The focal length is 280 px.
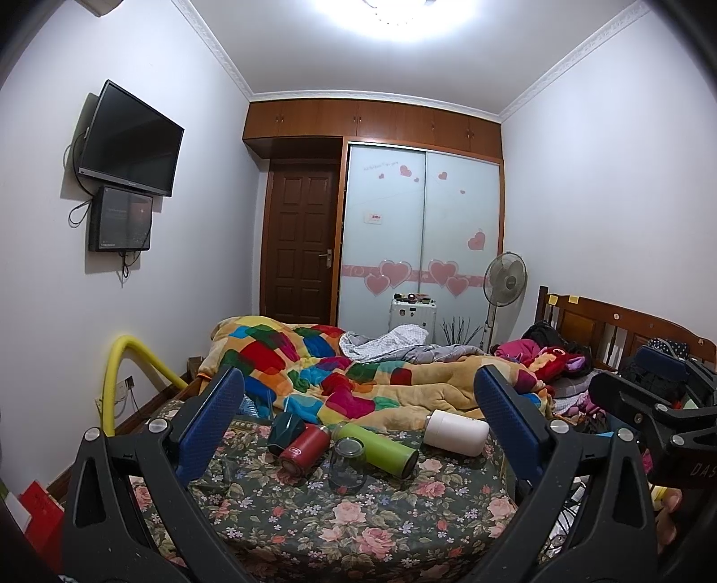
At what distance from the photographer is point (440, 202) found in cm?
236.0

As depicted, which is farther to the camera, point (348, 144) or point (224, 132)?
point (348, 144)

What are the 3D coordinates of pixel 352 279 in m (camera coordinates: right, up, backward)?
(-0.056, 0.085, -2.470)

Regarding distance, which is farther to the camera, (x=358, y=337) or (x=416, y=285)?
(x=416, y=285)

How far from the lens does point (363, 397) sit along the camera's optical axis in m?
0.92

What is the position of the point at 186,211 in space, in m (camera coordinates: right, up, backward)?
(-1.193, 0.536, -1.585)

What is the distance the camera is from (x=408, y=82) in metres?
1.89

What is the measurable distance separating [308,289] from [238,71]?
2.40 metres

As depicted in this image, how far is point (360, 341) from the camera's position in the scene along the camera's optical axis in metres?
1.37

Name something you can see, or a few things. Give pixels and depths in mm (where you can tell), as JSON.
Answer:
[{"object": "white cup", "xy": [455, 433], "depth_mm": 496}, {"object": "floral-cloth table", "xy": [359, 529]}, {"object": "clear glass cup", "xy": [346, 462]}, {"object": "red bottle", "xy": [305, 451], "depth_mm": 454}, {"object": "patchwork quilt", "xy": [359, 377], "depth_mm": 1051}, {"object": "dark teal cup", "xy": [285, 431], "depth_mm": 499}]

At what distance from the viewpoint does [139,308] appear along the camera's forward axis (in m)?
1.17

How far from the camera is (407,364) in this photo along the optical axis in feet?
3.52

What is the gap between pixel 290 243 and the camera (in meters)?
3.02

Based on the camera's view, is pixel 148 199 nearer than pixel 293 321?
Yes

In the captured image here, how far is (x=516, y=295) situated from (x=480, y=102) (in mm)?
1827

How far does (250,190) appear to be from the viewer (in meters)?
2.69

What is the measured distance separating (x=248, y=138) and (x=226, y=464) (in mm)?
2705

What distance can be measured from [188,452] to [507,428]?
0.353 feet
